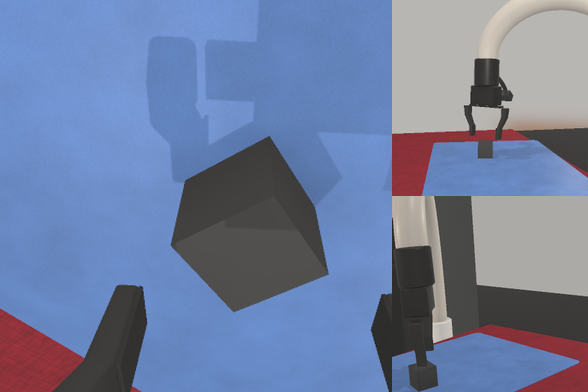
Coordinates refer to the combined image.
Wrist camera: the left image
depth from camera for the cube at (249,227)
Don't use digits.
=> Fifteen centimetres
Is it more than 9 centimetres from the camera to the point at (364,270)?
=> Yes
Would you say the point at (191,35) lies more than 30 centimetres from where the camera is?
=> No
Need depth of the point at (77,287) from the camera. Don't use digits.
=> Twenty-four centimetres
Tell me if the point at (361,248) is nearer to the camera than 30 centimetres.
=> Yes
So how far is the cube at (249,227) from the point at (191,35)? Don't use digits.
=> Seven centimetres
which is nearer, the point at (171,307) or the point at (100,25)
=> The point at (100,25)
